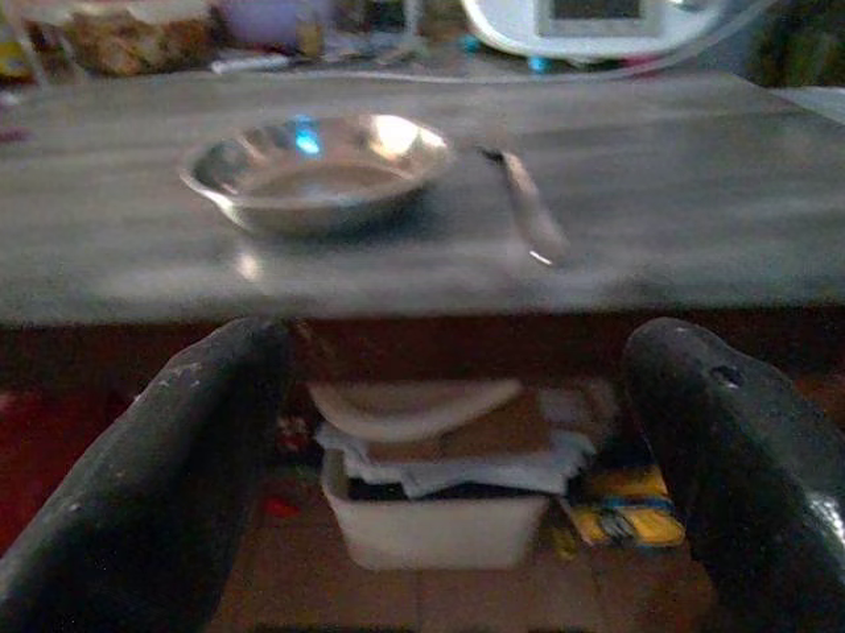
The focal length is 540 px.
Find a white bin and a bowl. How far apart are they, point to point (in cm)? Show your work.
White bin: pixel (489, 520), depth ≈ 80.6 cm
Bowl: pixel (304, 174), depth ≈ 33.1 cm
Gap in the image plane ≈ 42.7 cm
Depth gap = 80.6 − 33.1 = 47.5 cm
Distance = √(gap in the image plane² + depth gap²) = √(42.7² + 47.5²) = 63.9 cm
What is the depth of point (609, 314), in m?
0.245
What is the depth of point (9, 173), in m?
0.363
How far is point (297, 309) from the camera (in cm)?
24.0
